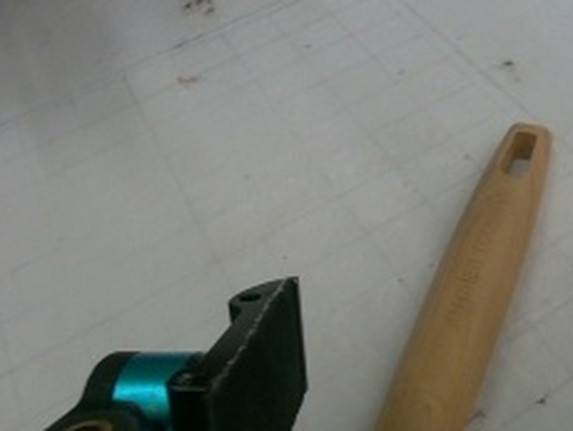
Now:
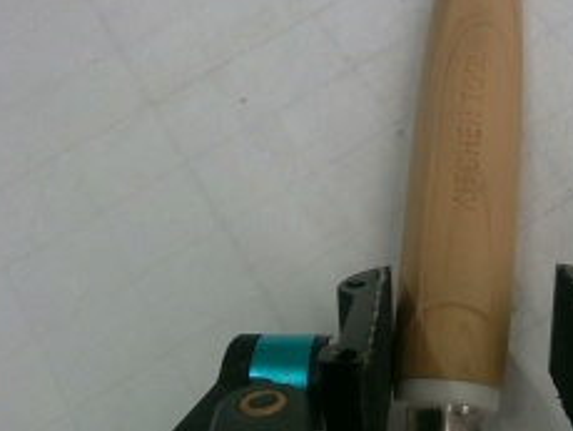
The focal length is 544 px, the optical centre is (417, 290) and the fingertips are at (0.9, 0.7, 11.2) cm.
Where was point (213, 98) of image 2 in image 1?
[262, 256]
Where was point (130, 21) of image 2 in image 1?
[208, 203]
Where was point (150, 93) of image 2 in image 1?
[217, 254]
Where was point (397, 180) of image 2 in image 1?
[396, 316]
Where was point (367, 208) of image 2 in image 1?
[372, 337]
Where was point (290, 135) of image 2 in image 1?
[317, 283]
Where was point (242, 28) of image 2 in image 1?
[287, 206]
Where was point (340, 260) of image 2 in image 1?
[350, 378]
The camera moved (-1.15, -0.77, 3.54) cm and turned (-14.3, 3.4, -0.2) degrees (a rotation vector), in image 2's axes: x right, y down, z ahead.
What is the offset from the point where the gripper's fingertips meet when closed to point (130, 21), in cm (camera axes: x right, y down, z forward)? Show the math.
In image 1: (208, 203)
Lens distortion: small, but there's too little parallax to triangulate reliably
Depth ≈ 14.2 cm
Right of the camera = (x - centre x) · depth / focal length = (130 - 417) · 14.2 / 544 = -7.5 cm
Down from the camera = (y - centre y) · depth / focal length = (21 - 290) · 14.2 / 544 = -7.0 cm
From the fingertips = (right, down, depth) - fingertips = (-7.5, -7.0, 14.2) - (0.9, 0.7, 11.2) = (-8.4, -7.7, 3.0) cm
Between the fingers? no
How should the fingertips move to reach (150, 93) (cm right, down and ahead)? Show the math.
In image 1: (217, 254)
Lens distortion: small
Without the rotation = (217, 254) rotated by (14.3, -3.4, 0.2) degrees = (168, 109)
Shift in x = 168 - 150 = 18 px
Pixels from centre = 168 - 417 = -249 px
Depth = (focal length · move right - pixels from centre · move ahead) / shift = (544 · (-1.15) - (-249) · 3.54) / 18 = (-625.6 - (-881.46)) / 18 = 255.86 / 18 = 14.2 cm
Right of the camera = (x - centre x) · depth / focal length = (150 - 417) · 14.2 / 544 = -7.0 cm
Down from the camera = (y - centre y) · depth / focal length = (93 - 290) · 14.2 / 544 = -5.1 cm
From the fingertips = (right, down, depth) - fingertips = (-7.0, -5.1, 14.2) - (0.9, 0.7, 11.2) = (-7.9, -5.8, 3.0) cm
Between the fingers? no
